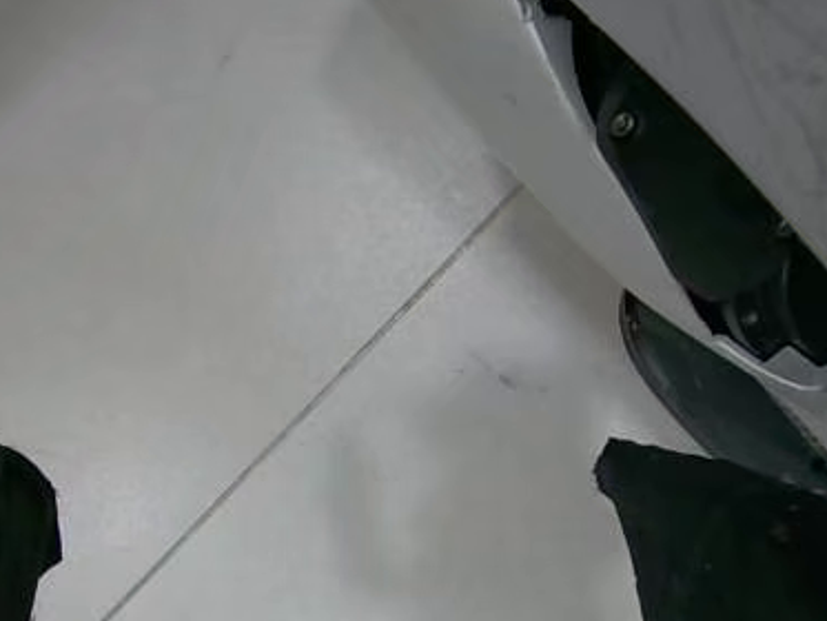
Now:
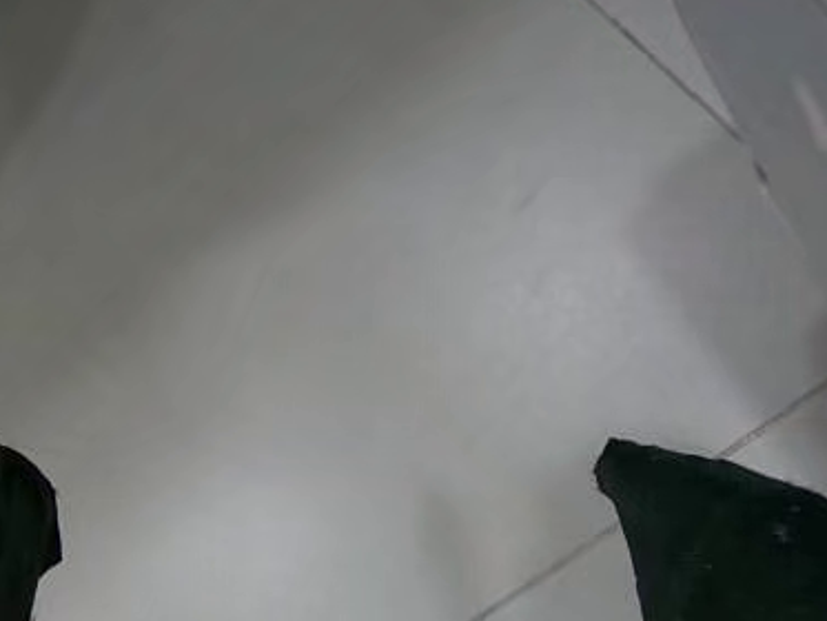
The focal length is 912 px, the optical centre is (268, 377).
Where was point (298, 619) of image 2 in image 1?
hidden
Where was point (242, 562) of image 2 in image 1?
out of view
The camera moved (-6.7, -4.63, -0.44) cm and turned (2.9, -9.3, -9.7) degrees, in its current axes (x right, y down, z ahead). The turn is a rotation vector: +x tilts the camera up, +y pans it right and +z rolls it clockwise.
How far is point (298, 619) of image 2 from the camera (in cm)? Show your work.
Same point in image 1: hidden, so can't triangulate
Depth ~ 49.6 cm
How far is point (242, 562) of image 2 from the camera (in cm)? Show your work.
Same point in image 1: out of view, so can't triangulate
Depth ~ 51.4 cm
